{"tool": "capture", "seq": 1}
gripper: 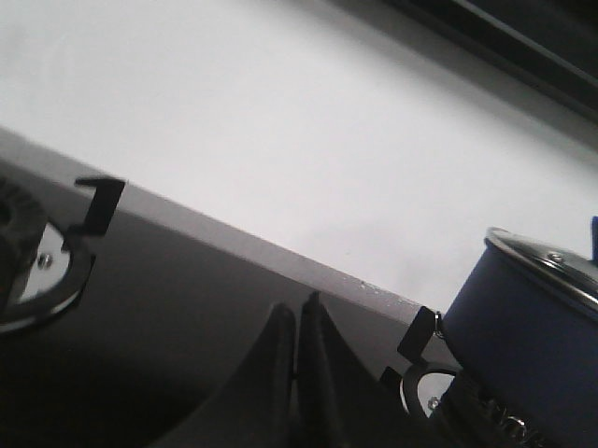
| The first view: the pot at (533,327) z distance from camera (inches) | 12 |
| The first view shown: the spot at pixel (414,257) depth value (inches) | 24 |
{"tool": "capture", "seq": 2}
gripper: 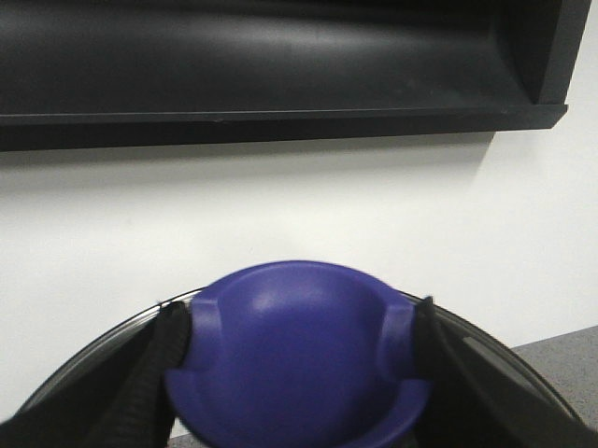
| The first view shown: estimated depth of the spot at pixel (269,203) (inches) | 23 |
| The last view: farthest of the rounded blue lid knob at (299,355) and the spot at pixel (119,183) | spot at pixel (119,183) |
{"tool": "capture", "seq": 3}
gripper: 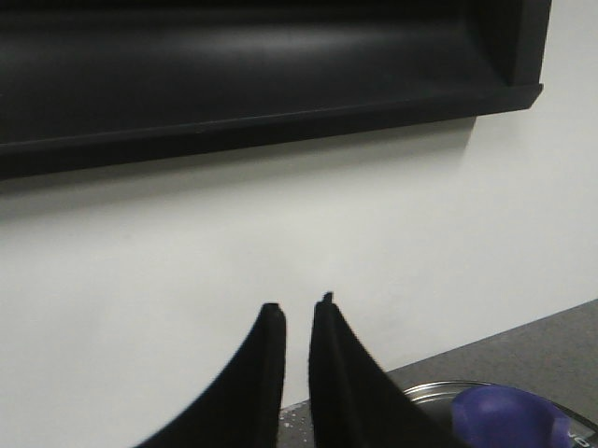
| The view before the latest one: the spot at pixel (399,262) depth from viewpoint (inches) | 19 |
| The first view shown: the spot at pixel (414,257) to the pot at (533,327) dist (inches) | 13 |
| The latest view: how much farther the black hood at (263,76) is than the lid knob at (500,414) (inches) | 4 |
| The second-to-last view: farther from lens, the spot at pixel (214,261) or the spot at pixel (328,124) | spot at pixel (214,261) |
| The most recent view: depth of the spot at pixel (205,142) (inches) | 13 |
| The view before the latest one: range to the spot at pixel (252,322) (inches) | 5 |
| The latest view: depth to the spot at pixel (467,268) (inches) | 22 |
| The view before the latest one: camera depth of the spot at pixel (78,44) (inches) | 11 |
